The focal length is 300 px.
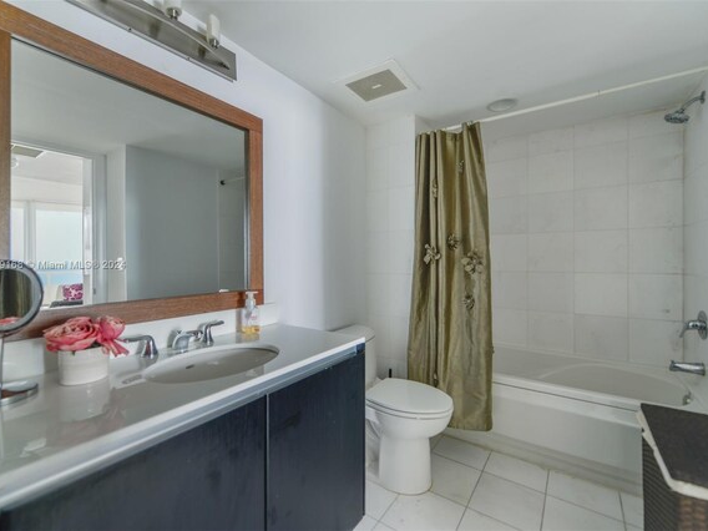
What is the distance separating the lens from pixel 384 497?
1519 mm

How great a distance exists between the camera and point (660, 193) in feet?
6.26

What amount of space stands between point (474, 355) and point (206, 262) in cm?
154

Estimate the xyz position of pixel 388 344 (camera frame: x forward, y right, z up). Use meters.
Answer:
(2.18, 0.26, -0.58)

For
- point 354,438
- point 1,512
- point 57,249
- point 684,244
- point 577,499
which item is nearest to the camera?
point 1,512

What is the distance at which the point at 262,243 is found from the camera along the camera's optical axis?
1.49 metres

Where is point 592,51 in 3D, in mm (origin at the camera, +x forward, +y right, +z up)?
(1384, 1134, 1012)

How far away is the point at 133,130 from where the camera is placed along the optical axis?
1.11 meters

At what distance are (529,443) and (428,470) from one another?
641mm

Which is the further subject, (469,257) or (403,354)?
(403,354)

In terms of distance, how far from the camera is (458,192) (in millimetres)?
1863

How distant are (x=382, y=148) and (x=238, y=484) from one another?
2.05 m

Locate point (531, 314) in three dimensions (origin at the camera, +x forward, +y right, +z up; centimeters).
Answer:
(237, 144, -40)

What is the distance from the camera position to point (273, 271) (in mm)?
1576

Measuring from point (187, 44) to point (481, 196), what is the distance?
1.60 metres

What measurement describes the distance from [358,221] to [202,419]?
1.65m

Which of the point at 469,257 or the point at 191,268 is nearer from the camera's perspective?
the point at 191,268

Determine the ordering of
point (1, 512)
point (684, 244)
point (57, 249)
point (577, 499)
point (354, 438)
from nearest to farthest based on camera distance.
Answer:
point (1, 512), point (57, 249), point (354, 438), point (577, 499), point (684, 244)

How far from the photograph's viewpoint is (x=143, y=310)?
1.10 m

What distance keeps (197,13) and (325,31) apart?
0.50 m

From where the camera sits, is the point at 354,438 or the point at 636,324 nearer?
the point at 354,438

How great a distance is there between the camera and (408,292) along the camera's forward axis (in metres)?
2.11

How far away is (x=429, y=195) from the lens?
1946mm
